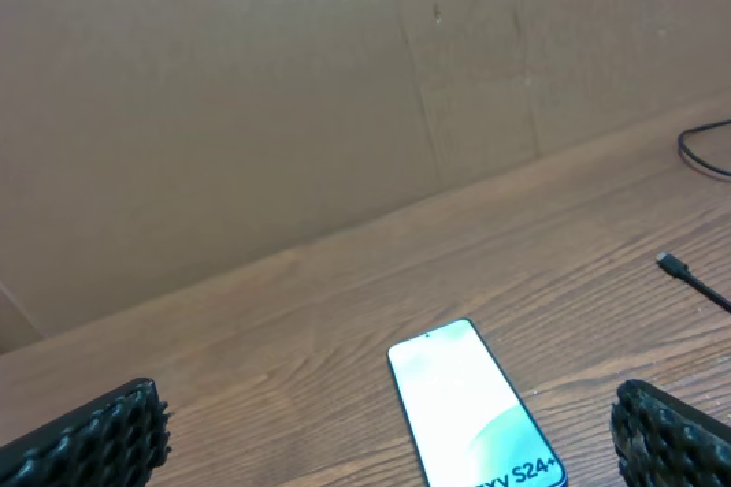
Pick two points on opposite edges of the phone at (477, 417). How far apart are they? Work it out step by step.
Real size ≈ 7.5 cm
Opposite edges: (415, 441), (520, 401)
Size in pixels = √((520 − 415)² + (441 − 401)²) = 112 px
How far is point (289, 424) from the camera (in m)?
0.352
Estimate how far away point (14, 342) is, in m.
0.699
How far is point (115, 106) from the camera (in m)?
0.556
